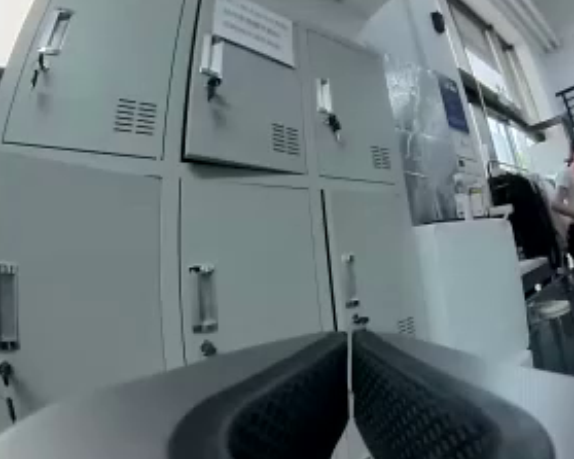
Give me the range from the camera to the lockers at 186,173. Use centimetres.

54 centimetres

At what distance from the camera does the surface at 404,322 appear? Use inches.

29 inches

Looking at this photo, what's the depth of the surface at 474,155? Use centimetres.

201 centimetres

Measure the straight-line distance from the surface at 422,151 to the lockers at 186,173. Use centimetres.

83 centimetres

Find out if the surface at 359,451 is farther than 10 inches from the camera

Yes

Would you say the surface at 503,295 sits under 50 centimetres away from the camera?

No

